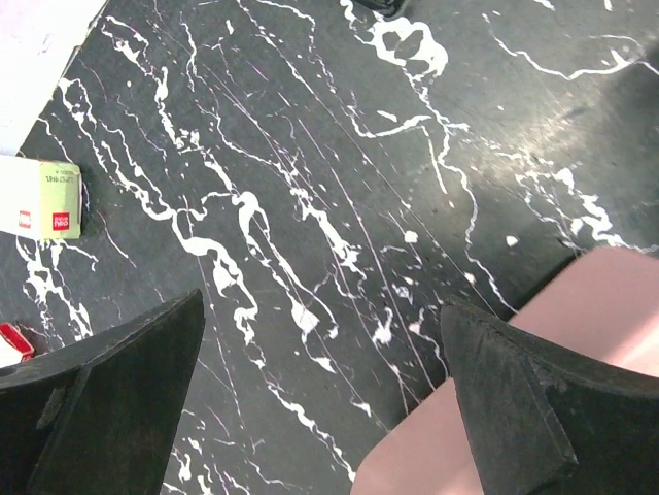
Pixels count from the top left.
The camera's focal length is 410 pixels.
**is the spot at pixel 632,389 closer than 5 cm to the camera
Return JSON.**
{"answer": false}

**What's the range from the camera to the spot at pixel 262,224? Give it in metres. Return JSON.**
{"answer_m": 0.248}

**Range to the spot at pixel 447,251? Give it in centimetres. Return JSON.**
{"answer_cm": 20.8}

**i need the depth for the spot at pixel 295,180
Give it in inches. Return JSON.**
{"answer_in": 9.3}

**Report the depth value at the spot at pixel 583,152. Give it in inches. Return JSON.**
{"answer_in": 7.1}

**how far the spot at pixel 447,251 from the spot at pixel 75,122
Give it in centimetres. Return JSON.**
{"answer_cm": 28.3}

